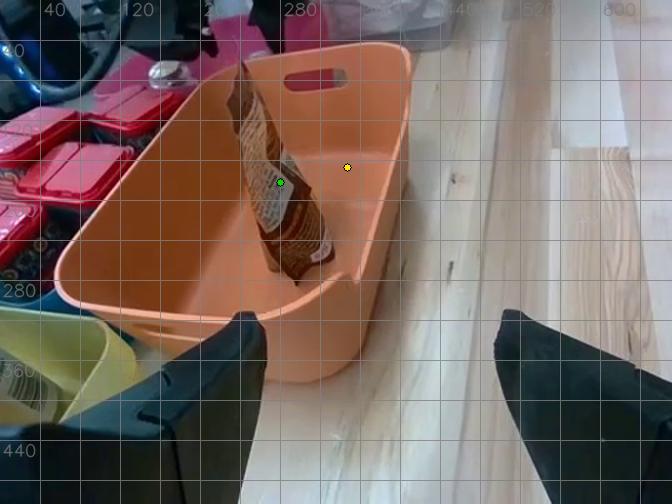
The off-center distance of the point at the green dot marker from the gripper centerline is 4 cm to the left.
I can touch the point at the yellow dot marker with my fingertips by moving 0 cm to the left, 0 cm up and 25 cm forward.
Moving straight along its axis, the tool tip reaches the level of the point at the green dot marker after 15 cm.
